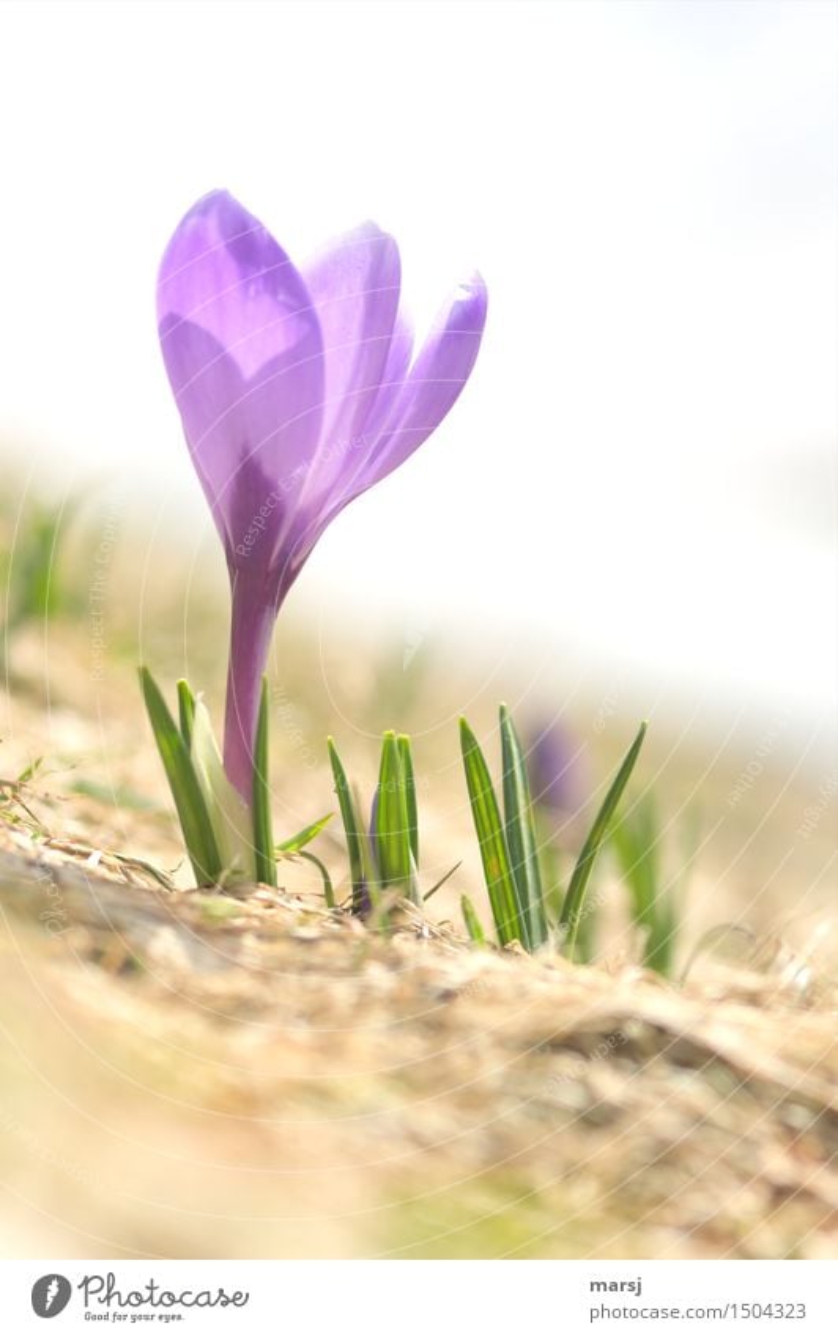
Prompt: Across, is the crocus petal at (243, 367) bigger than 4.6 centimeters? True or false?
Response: false

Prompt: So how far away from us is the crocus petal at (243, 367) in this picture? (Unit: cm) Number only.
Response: 26.9

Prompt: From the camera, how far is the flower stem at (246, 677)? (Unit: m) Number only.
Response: 0.281

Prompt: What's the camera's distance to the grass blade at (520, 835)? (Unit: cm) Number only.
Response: 29.2

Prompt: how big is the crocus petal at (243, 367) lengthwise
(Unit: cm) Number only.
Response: 4.7

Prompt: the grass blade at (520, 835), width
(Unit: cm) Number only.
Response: 0.3

